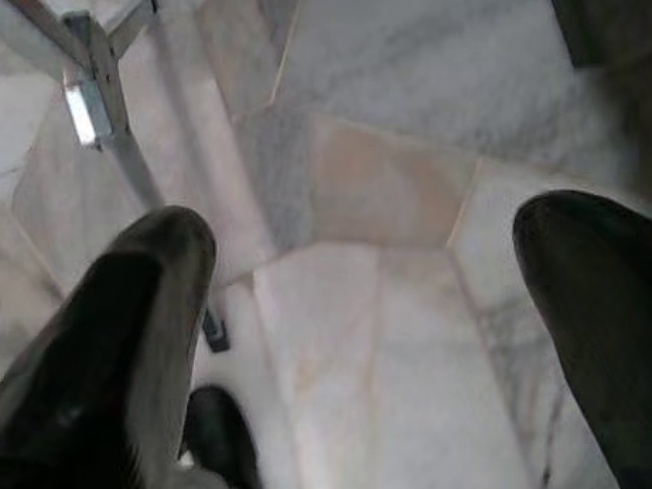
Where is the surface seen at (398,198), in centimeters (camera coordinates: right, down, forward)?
(8.2, -5.4, 66.9)

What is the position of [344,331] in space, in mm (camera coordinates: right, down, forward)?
(20, 98, 661)

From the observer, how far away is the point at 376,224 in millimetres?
667

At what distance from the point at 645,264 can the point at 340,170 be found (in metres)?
0.597

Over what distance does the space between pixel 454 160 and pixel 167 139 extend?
33.4 cm

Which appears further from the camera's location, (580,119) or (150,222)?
(580,119)

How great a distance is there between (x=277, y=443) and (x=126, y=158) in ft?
1.336

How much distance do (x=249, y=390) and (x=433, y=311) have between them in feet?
0.745

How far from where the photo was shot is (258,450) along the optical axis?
0.650 metres

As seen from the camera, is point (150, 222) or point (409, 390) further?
point (409, 390)

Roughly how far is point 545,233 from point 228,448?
57.7 centimetres

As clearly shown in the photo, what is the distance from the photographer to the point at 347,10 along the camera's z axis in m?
0.666

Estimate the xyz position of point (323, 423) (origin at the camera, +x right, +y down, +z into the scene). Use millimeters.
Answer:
(-4, 200, 657)

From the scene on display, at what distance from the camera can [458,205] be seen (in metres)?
0.675

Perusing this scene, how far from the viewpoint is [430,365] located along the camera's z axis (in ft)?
2.196

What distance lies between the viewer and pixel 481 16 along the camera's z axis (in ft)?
2.232

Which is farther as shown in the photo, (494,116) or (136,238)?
(494,116)

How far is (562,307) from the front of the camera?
90 millimetres

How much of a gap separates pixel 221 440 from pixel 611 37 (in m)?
0.574

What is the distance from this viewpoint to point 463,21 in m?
0.678

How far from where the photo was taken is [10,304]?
2.075 ft
